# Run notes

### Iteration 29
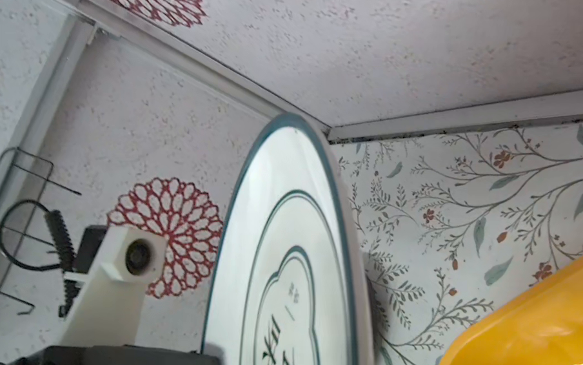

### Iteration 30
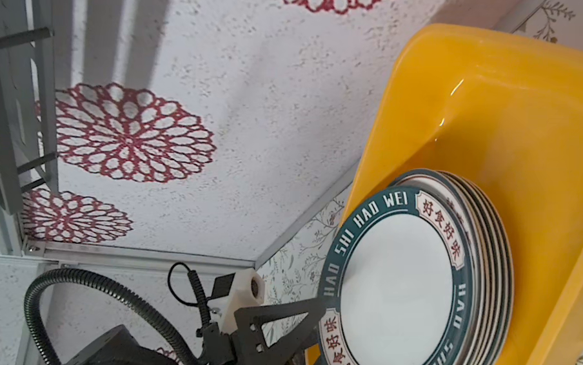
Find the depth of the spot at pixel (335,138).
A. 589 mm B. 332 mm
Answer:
A
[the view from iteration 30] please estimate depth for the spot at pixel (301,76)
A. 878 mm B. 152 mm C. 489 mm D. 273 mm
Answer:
C
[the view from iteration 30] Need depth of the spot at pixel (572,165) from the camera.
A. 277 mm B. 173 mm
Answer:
A
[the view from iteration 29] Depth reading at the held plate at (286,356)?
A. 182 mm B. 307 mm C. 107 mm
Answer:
A
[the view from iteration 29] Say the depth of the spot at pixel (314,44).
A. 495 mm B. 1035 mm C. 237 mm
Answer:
A
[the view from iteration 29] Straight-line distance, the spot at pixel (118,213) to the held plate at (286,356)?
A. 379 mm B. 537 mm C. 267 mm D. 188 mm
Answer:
B
